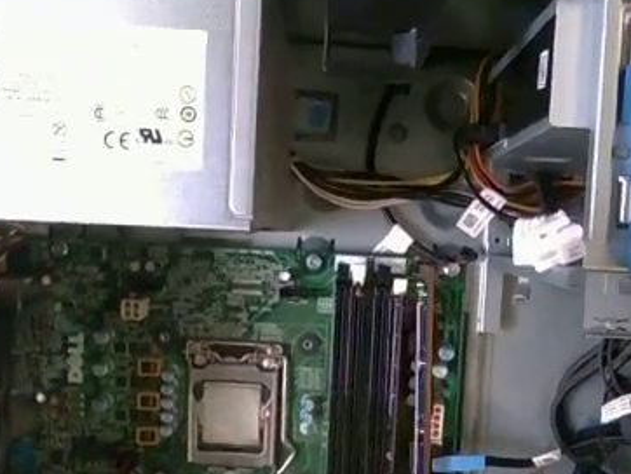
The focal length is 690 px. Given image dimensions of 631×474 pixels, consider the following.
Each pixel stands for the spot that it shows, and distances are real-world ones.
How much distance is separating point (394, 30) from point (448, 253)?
0.170 meters

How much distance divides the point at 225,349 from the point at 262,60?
0.182m

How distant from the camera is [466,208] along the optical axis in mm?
368

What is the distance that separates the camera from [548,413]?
0.373m

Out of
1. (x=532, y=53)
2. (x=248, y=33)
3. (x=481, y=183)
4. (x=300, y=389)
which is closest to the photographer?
(x=248, y=33)

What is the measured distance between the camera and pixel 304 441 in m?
0.364

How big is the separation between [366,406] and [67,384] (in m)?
0.159

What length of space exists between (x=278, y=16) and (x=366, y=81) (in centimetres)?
11.5

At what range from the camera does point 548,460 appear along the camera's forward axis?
0.350m

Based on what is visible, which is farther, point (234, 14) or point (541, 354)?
point (541, 354)

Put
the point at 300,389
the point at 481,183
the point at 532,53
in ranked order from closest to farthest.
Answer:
the point at 532,53
the point at 481,183
the point at 300,389

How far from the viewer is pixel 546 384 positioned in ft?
1.225

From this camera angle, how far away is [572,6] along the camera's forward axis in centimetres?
21.3

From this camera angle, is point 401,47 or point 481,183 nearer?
point 401,47

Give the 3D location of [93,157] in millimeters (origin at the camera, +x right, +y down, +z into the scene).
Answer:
(-69, -24, 222)

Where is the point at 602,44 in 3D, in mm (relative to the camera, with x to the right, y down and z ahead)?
(88, -59, 209)

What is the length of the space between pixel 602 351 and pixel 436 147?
140 millimetres

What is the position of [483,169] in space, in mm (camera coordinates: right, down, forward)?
(79, -31, 322)

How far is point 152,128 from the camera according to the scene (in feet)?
0.727

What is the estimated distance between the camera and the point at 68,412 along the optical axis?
0.370 m

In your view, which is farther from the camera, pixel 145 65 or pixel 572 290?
pixel 572 290

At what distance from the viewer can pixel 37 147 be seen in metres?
0.223

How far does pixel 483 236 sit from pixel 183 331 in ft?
0.550
